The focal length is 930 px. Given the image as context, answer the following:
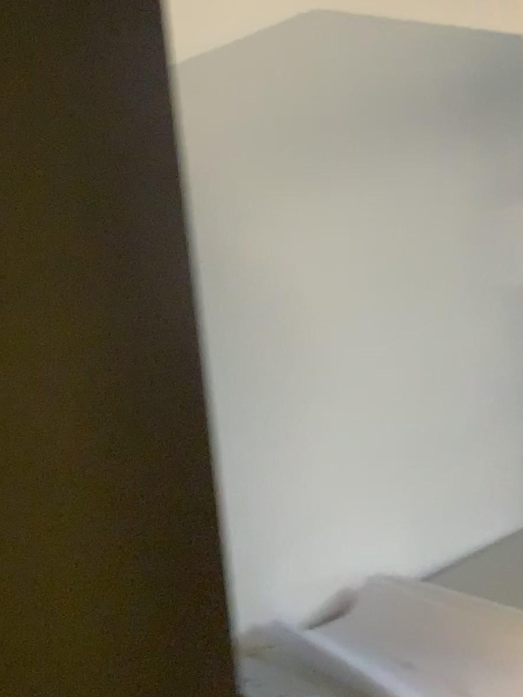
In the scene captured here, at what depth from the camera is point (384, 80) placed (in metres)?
2.19

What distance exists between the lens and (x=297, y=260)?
6.62 ft

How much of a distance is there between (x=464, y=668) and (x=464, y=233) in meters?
1.09

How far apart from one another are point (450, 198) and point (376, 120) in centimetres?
33

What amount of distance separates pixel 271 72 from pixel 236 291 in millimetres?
488

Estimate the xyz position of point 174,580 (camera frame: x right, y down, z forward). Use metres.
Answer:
(-0.10, 0.27, 1.10)

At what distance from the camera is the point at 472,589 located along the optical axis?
2.14 meters

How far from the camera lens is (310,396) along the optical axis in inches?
80.5

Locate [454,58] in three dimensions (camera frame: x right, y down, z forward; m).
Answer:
(0.50, -0.75, 2.35)

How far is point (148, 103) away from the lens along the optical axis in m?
1.07

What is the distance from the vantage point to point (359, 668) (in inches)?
69.8

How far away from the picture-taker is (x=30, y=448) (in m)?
1.00

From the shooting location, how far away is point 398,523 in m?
2.22

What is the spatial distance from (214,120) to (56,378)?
0.99m

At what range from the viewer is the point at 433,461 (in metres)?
2.30

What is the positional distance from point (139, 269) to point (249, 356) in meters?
0.87

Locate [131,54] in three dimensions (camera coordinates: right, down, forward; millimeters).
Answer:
(-152, -340, 1056)

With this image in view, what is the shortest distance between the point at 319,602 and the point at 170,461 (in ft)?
3.50
